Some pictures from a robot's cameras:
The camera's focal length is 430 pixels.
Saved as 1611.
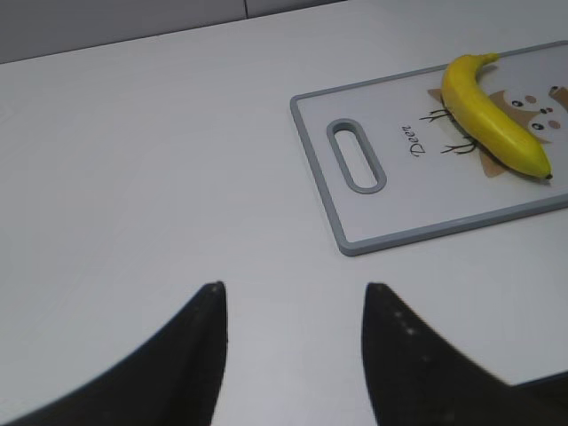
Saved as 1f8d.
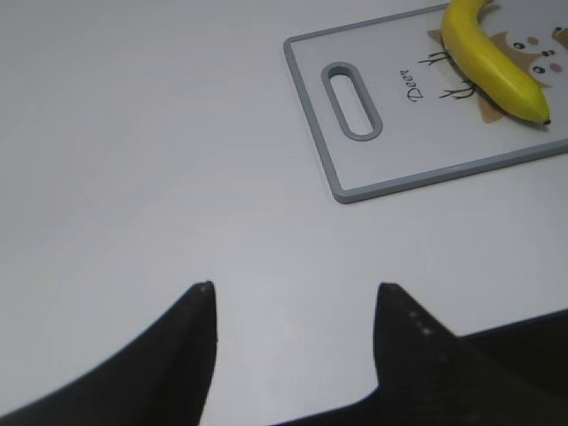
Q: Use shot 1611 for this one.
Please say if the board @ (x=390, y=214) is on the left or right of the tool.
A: Right
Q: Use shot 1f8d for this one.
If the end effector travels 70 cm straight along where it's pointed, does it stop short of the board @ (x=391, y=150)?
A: No
